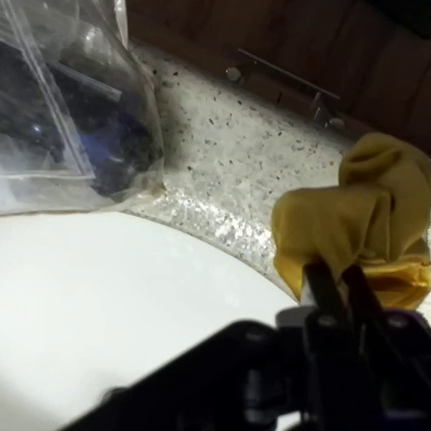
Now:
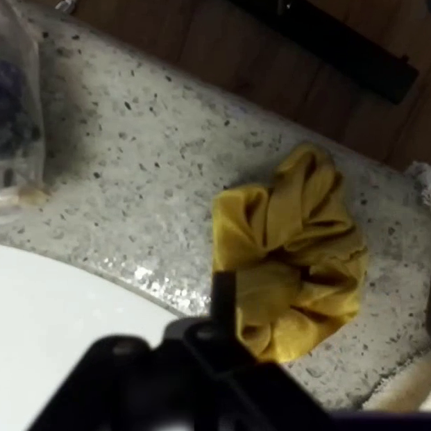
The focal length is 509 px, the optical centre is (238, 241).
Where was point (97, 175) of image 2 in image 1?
[189, 168]
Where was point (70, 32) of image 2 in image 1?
[171, 69]
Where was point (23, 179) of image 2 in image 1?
[153, 182]
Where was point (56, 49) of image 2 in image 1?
[162, 82]
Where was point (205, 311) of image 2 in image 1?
[262, 259]
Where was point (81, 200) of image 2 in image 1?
[178, 184]
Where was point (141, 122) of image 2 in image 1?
[220, 132]
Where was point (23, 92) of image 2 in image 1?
[152, 126]
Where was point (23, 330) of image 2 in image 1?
[134, 268]
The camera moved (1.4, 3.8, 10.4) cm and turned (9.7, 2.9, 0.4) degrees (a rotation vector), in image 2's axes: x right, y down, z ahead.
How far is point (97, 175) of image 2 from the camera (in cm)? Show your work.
In image 1: (189, 168)
Lens distortion: small
With the camera's turn undone = (189, 168) rotated by (-9.7, -2.9, -0.4) degrees = (163, 255)
Parallax in y = 255 - 175 = 80 px
Pixels from centre = 255 - 241 = 14 px
Depth = (focal length * move down - pixels from centre * move ahead) / parallax = (509 * 3.8 - 14 * 10.4) / 80 = (1934.2 - 145.6) / 80 = 1788.6 / 80 = 22.4 cm
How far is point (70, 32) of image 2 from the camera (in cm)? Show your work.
In image 1: (171, 69)
Lens distortion: small
With the camera's turn undone = (171, 69) rotated by (-9.7, -2.9, -0.4) degrees = (147, 160)
Parallax in y = 160 - 32 = 128 px
Pixels from centre = 160 - 241 = -81 px
Depth = (focal length * move down - pixels from centre * move ahead) / parallax = (509 * 3.8 - (-81) * 10.4) / 128 = (1934.2 - (-842.4)) / 128 = 2776.6 / 128 = 21.7 cm
